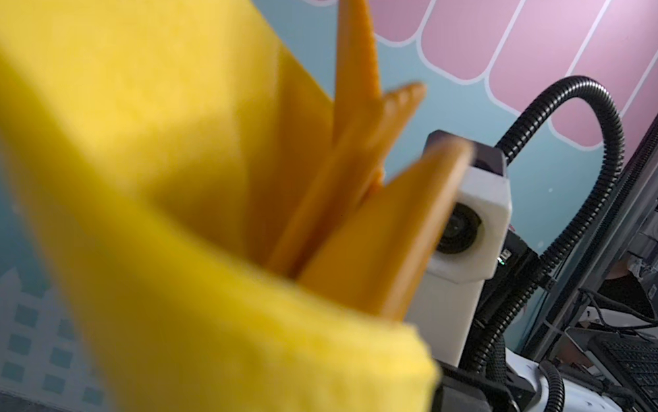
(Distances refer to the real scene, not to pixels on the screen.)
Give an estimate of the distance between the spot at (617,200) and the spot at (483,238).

Going straight from the spot at (617,200) to the spot at (483,238) covers 621 mm.

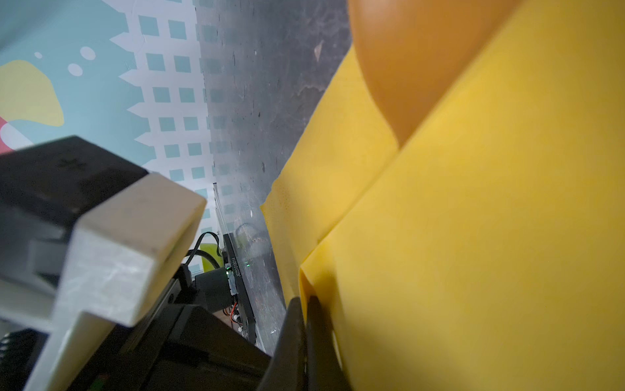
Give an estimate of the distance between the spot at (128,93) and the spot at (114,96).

Going straight from the spot at (128,93) to the spot at (114,96) covers 26 mm.

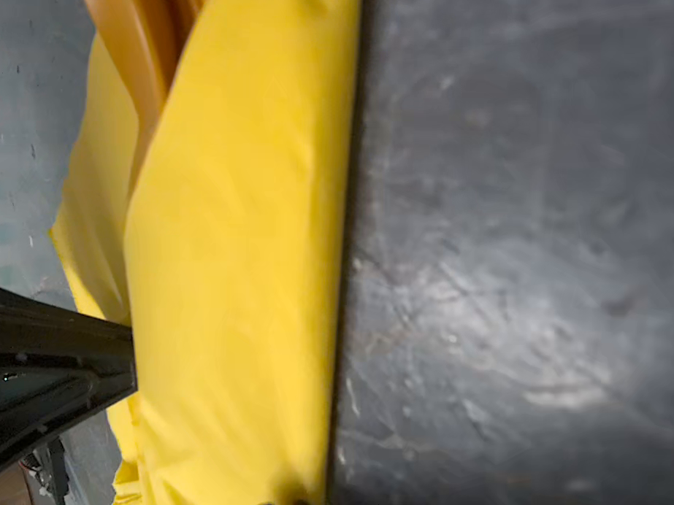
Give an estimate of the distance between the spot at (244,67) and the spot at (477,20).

Going straight from the spot at (244,67) to the spot at (477,20) covers 30 mm.

